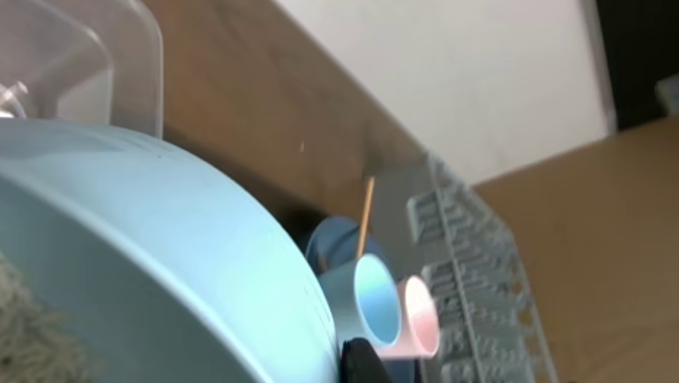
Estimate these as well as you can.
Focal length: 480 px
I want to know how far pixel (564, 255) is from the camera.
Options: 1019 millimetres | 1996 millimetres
1019 millimetres
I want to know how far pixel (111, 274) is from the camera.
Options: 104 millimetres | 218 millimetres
104 millimetres
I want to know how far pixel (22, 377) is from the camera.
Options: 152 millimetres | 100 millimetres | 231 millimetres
100 millimetres
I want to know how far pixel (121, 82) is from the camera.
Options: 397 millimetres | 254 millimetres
254 millimetres
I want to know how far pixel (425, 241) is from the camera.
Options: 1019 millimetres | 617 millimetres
617 millimetres
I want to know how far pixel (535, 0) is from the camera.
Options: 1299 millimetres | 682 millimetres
682 millimetres
